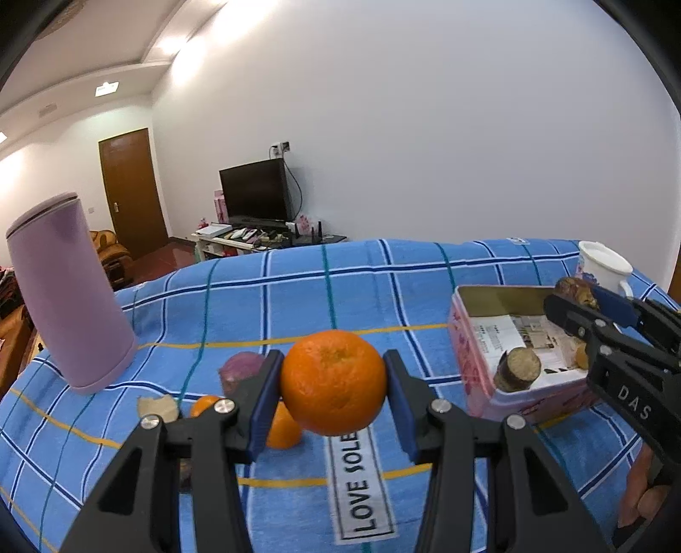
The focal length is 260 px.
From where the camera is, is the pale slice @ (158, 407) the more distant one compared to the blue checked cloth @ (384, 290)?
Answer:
No.
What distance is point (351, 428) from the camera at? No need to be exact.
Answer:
9 cm.
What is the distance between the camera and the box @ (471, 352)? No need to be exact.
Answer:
19 cm.
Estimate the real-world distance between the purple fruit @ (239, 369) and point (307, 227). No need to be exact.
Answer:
148 cm.
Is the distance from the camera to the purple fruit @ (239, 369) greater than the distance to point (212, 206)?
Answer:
No.
